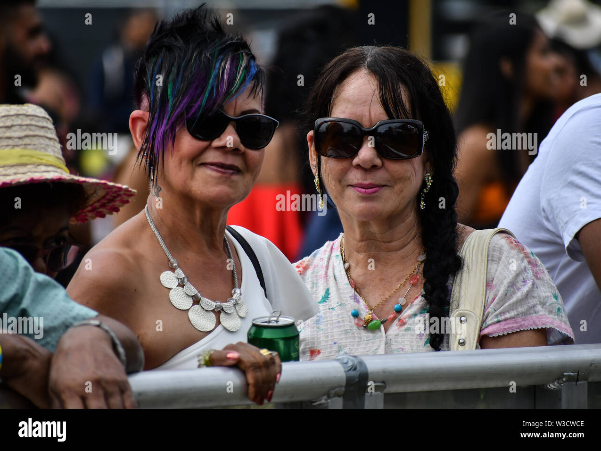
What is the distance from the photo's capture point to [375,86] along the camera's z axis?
263cm

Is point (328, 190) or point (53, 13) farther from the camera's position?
point (53, 13)

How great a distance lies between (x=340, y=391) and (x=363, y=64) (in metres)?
1.43

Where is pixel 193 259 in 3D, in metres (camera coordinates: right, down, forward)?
(-0.34, 0.11, 2.27)

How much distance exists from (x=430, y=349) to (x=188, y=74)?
121cm

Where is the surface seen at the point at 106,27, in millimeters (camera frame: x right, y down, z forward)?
(-1774, -1810, 6564)

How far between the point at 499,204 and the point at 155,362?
3244 millimetres

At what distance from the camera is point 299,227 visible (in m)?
4.27

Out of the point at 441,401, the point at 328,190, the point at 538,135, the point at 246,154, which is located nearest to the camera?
the point at 441,401

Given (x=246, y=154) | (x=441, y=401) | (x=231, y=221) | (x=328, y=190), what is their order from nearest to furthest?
(x=441, y=401), (x=246, y=154), (x=328, y=190), (x=231, y=221)

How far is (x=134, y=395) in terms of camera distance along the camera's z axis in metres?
1.50

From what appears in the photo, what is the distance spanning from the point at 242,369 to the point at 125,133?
4.86m

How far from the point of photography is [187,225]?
229 cm

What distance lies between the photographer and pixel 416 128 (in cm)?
256

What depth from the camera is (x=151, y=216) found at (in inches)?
90.1

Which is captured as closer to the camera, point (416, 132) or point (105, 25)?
point (416, 132)

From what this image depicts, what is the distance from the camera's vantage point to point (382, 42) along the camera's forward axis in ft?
17.4

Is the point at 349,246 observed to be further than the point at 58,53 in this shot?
No

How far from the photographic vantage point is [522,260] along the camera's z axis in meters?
2.48

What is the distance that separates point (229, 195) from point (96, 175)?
394 cm

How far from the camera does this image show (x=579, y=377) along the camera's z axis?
1.97m

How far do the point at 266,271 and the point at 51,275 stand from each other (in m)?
0.73

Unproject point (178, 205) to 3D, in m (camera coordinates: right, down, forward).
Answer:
(-0.39, -0.06, 2.28)
